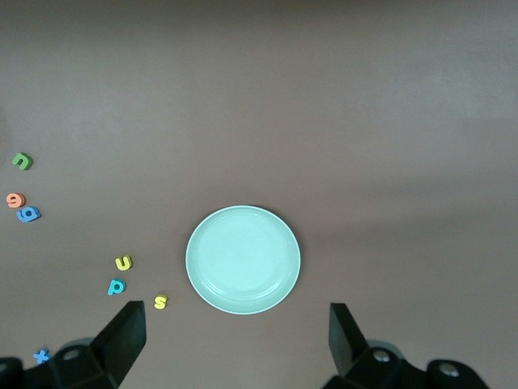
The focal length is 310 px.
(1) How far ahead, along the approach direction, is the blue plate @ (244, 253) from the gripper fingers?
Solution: 38.7 cm
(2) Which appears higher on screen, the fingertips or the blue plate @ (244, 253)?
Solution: the blue plate @ (244, 253)
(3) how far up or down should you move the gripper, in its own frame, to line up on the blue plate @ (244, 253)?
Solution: 8.8 cm down
